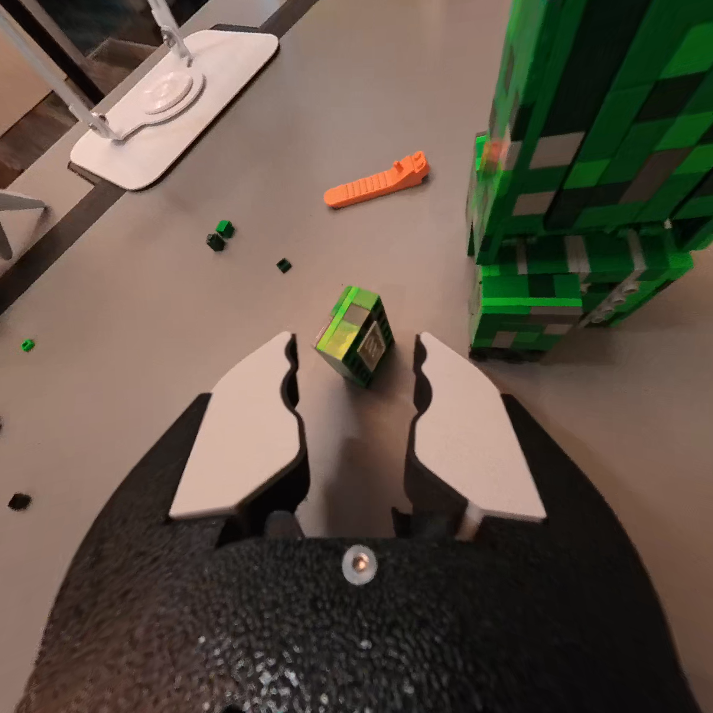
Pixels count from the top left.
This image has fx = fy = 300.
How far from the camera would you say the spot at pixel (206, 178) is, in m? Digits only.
0.264

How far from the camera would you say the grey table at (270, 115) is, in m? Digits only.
0.274

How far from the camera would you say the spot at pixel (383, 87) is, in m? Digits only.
0.248

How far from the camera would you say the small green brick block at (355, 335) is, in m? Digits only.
0.120

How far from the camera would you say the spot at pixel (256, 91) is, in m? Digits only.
0.294

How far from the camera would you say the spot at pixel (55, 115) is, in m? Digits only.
2.238

